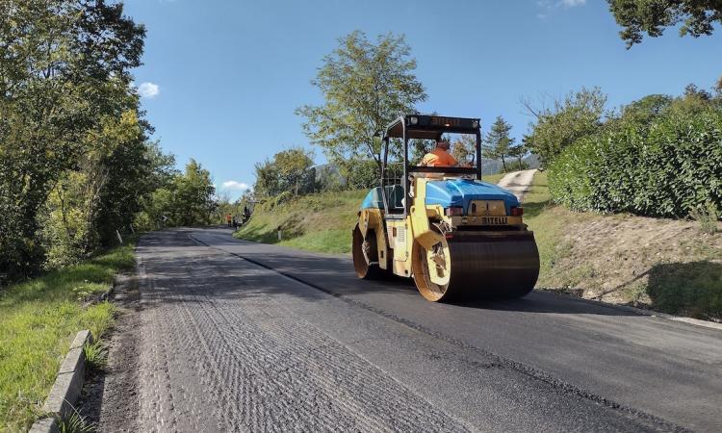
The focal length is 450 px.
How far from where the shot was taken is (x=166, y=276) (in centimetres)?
997

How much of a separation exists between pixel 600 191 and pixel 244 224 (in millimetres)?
40929

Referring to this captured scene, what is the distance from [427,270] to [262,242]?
2181 centimetres

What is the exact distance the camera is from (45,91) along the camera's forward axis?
438 inches

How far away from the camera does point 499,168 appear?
234 feet

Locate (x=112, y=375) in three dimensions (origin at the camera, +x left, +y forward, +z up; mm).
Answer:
(2081, 3783, -1332)

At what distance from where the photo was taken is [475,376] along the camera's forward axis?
350 centimetres

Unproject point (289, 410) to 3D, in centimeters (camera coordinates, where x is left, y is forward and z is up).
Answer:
(47, 299, -128)

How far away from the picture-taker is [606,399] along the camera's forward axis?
10.0ft

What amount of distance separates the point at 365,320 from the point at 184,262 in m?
9.38

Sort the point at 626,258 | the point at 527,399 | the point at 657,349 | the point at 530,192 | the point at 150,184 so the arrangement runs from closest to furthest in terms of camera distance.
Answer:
1. the point at 527,399
2. the point at 657,349
3. the point at 626,258
4. the point at 530,192
5. the point at 150,184

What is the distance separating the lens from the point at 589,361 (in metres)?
3.85

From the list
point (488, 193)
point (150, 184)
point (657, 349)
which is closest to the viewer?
point (657, 349)

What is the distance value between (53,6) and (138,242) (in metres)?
16.4

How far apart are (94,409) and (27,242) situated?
10.8 metres

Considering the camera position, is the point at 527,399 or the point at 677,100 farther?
the point at 677,100

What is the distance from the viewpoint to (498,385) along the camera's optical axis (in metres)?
3.32

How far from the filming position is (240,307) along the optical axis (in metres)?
6.32

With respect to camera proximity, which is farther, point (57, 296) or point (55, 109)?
point (55, 109)

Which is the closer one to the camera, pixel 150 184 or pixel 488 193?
pixel 488 193

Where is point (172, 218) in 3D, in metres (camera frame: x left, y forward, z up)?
(27.30, 65.62, -0.35)

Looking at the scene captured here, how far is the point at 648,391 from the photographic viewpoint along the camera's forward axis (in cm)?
320

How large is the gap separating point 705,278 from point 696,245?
1.16 meters
